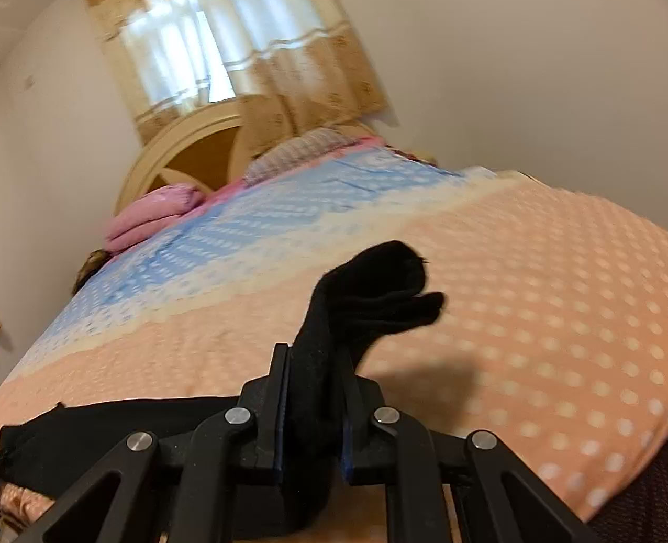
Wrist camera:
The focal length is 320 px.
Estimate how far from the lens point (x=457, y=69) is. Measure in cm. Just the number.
149.1

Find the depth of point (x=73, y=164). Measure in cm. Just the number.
168.3

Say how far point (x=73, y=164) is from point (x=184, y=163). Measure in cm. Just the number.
97.0

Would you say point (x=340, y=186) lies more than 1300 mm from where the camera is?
Nope.

